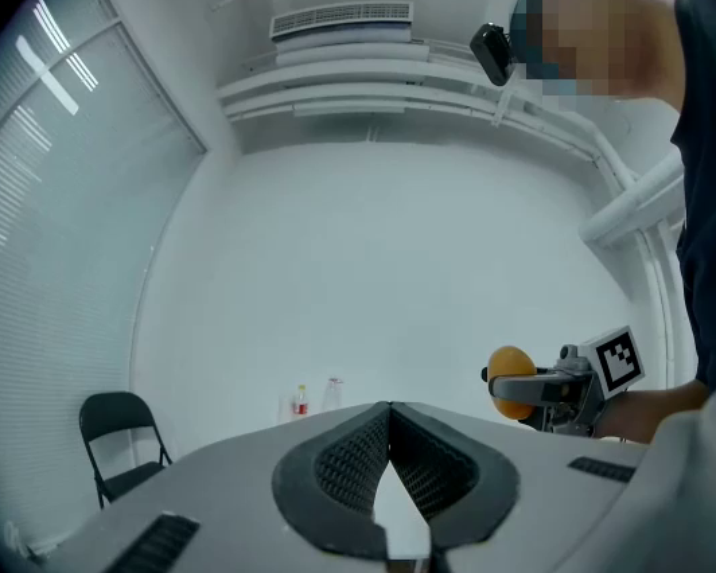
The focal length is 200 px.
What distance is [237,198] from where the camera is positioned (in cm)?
142.6

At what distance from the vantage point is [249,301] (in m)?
1.104

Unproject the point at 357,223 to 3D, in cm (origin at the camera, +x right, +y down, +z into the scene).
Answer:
(-0.8, -37.0, 118.5)

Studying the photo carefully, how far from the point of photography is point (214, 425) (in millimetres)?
895

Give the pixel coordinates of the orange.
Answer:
(506, 367)

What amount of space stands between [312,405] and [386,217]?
109.5 cm

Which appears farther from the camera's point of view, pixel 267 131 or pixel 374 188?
pixel 267 131

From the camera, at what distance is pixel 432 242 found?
3.554 ft

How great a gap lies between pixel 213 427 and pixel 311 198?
151.1 cm

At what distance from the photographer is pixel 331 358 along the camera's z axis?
937 mm

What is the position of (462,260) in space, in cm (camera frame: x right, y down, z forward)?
(57.0, -15.3, 102.7)

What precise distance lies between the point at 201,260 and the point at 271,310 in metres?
0.729

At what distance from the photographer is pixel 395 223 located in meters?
1.155

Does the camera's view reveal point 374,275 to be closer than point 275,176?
Yes

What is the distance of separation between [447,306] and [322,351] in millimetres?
663

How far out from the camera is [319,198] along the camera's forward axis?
4.252 feet

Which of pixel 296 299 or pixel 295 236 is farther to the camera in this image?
pixel 295 236

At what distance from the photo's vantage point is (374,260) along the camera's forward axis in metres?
1.088
